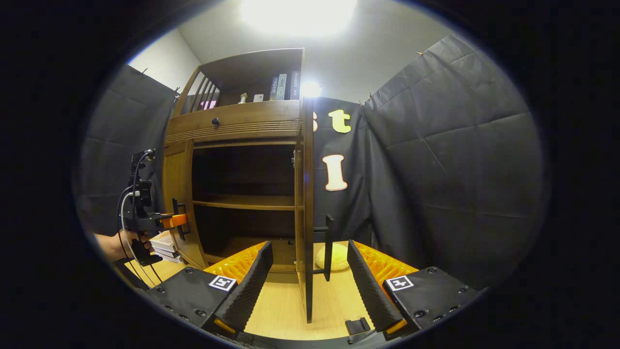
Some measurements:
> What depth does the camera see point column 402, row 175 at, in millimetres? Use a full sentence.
The estimated depth of point column 402, row 175 from the camera is 785 mm.
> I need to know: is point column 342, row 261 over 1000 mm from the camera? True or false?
False
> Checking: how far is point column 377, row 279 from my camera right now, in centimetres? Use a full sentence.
The distance between the lens and point column 377, row 279 is 7.4 cm.
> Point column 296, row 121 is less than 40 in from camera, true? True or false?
True
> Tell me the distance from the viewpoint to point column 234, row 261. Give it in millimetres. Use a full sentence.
In camera coordinates, point column 234, row 261 has a depth of 96 mm.
